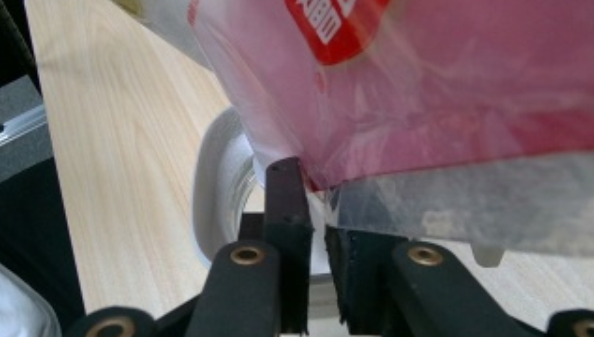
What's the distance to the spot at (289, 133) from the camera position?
106 millimetres
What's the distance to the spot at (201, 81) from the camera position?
321 millimetres
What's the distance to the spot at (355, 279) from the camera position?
82 millimetres
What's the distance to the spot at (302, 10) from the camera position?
76 millimetres
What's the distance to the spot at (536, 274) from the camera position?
200 millimetres
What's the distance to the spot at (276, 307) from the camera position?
63 millimetres
